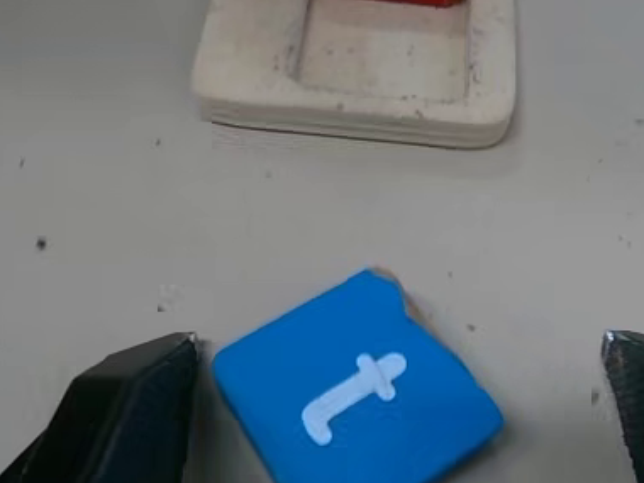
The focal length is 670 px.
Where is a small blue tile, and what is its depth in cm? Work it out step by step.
Position in the image: (356, 407)
Edges: (263, 458), (446, 349)
Size in pixels = √((446 − 263)² + (458 − 349)²) = 213 px
Physical size ≈ 2.9 cm
Distance from the camera = focal length × physical size / size in pixels = 670 × 2.9 / 213 = 9.1 cm
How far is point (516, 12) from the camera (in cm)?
13.7
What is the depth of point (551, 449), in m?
0.095
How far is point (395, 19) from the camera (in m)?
0.133
